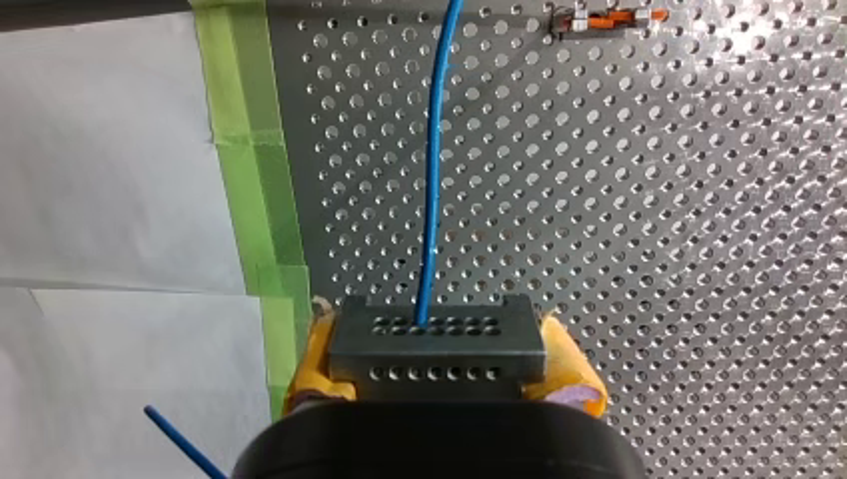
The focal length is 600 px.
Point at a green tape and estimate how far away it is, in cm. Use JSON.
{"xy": [234, 34], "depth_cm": 40.6}
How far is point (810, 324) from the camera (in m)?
0.443
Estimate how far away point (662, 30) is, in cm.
38.3
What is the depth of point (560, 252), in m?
0.440
